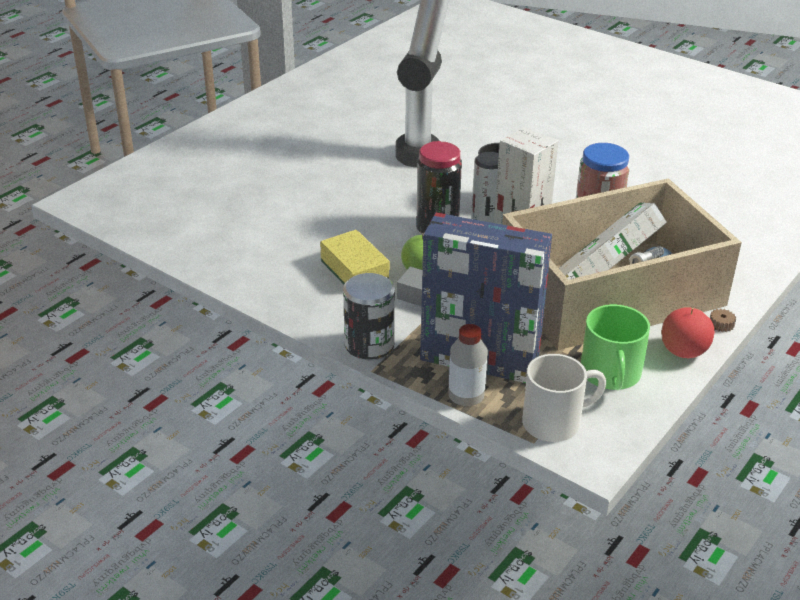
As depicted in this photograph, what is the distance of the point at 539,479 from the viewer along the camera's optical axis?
4.925 feet

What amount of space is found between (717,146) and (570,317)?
2.352 feet

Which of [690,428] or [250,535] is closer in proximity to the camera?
[250,535]

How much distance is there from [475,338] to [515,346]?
8.9cm

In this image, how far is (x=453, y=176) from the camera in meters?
1.842

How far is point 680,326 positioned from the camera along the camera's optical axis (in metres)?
1.628

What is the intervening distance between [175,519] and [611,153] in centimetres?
111.3

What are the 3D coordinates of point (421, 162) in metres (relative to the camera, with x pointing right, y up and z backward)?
(0.035, 0.224, -1.846)

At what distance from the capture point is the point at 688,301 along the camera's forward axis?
1.727 m

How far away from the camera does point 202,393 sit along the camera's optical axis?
8.369 ft

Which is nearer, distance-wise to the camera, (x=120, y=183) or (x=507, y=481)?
(x=120, y=183)

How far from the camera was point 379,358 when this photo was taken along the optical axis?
1.653 metres

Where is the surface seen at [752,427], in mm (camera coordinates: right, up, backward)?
(772, -279, -2478)

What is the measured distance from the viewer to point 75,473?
2349 millimetres

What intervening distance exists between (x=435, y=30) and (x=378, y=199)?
309mm

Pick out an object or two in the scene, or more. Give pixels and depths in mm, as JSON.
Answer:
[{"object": "can", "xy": [369, 316], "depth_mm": 1602}, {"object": "jar", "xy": [437, 182], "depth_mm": 1840}]

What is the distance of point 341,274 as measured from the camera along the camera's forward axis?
1.799 metres
